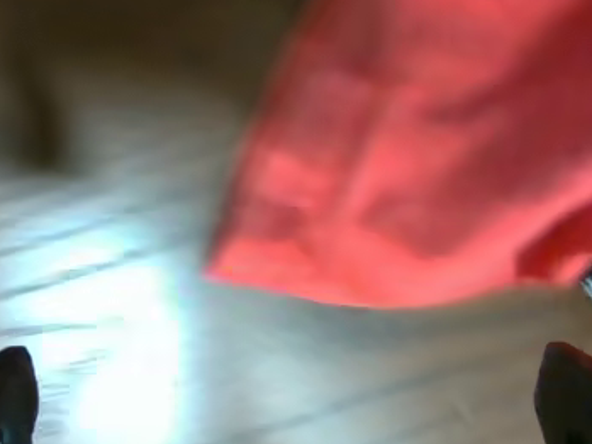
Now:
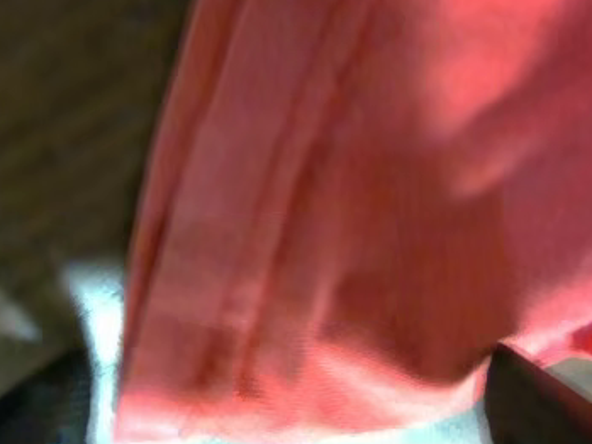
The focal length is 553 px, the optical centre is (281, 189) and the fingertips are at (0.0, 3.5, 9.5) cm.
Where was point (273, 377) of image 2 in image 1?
[320, 248]
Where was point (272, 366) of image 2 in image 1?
[320, 240]
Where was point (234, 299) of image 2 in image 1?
[307, 189]
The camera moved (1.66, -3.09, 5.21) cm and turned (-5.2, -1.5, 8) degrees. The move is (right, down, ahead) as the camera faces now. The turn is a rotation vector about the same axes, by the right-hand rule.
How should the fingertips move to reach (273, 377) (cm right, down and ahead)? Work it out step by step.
In image 1: (320, 248)
Lens distortion: small
Corrected for the turn = (320, 248) rotated by (5.2, 1.5, -8) degrees = (339, 191)
Parallax in y = 191 − 377 = -186 px
Pixels from centre = 191 − 189 = 2 px
Depth = (focal length × move down − pixels from centre × move ahead) ÷ parallax = (553 × (-3.09) − 2 × 5.21) ÷ (-186) = (-1708.77 − 10.42) ÷ (-186) = -1719.19 ÷ (-186) = 9.2 cm
Right of the camera = (x − centre x) × depth ÷ focal length = (273 − 281) × 9.2 ÷ 553 = -0.1 cm
Down from the camera = (y − centre y) × depth ÷ focal length = (377 − 189) × 9.2 ÷ 553 = 3.1 cm
From the fingertips = (right, down, depth) − fingertips = (-0.1, 3.1, 9.2) − (0.0, 3.5, 9.5) = (-0.1, -0.4, -0.3) cm
If I closed now, would that point be between the fingertips? yes
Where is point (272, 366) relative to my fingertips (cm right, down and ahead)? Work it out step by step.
In image 1: (320, 240)
Lens distortion: small
Corrected for the turn = (320, 240) rotated by (5.2, 1.5, -8) degrees = (338, 183)
Parallax in y = 183 − 366 = -183 px
Pixels from centre = 183 − 189 = -6 px
Depth = (focal length × move down − pixels from centre × move ahead) ÷ parallax = (553 × (-3.09) − (-6) × 5.21) ÷ (-183) = (-1708.77 − (-31.26)) ÷ (-183) = -1677.51 ÷ (-183) = 9.2 cm
Right of the camera = (x − centre x) × depth ÷ focal length = (272 − 281) × 9.2 ÷ 553 = -0.1 cm
Down from the camera = (y − centre y) × depth ÷ focal length = (366 − 189) × 9.2 ÷ 553 = 2.9 cm
From the fingertips = (right, down, depth) − fingertips = (-0.1, 2.9, 9.2) − (0.0, 3.5, 9.5) = (-0.1, -0.6, -0.3) cm
If I closed now, would that point be between the fingertips? yes
